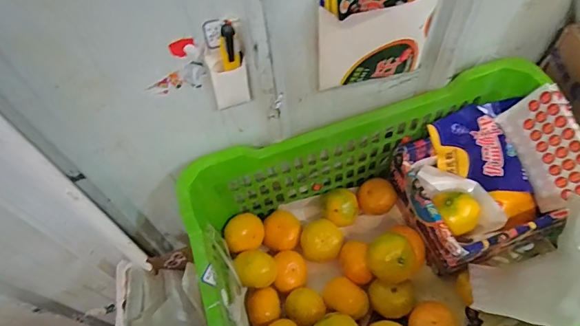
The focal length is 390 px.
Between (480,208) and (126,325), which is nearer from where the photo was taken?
(126,325)

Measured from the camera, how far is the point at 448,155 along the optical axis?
22.91 inches

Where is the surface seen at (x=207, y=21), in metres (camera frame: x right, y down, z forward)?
(-0.070, -0.120, 0.333)

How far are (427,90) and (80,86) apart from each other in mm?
403

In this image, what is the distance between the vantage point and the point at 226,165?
478 mm

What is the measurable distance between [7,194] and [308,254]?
373mm

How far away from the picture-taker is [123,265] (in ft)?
1.608

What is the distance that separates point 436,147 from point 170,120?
14.32 inches

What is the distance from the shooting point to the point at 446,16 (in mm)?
429

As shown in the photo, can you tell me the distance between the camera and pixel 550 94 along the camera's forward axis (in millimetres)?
448

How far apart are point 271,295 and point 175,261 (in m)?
0.144

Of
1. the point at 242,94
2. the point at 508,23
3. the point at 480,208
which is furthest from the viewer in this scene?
the point at 480,208

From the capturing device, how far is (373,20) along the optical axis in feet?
1.254

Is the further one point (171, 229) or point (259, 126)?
point (171, 229)

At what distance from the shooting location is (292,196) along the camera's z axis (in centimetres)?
61.1

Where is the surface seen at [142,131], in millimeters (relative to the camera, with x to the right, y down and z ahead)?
(-155, -34, 415)

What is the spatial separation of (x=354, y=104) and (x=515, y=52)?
9.09 inches

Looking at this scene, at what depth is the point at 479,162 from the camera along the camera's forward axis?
559 millimetres

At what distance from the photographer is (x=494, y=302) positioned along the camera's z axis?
46.3 cm

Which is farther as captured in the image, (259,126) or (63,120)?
(259,126)

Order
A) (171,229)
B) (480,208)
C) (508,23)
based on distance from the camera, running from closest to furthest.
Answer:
(508,23) → (480,208) → (171,229)

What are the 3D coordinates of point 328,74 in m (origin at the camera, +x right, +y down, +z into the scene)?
(0.043, -0.097, 0.432)

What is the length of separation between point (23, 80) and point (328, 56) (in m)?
0.267
